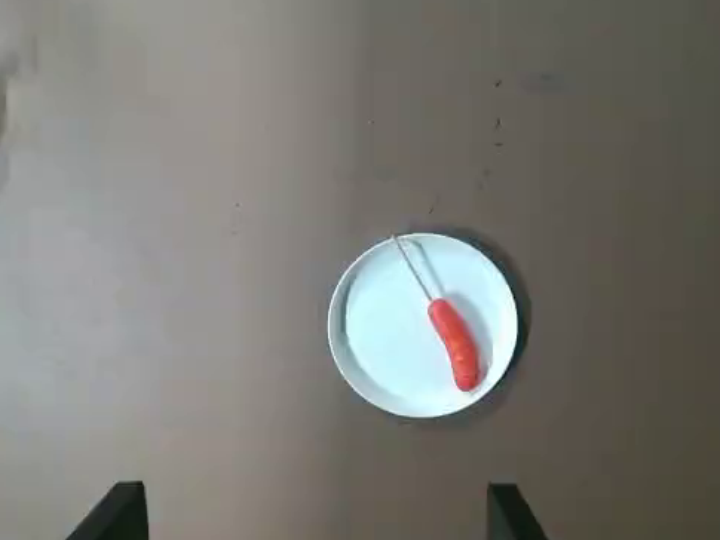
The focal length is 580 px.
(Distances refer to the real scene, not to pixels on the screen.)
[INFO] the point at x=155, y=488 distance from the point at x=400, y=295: 345 mm
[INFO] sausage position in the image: x=455, y=344
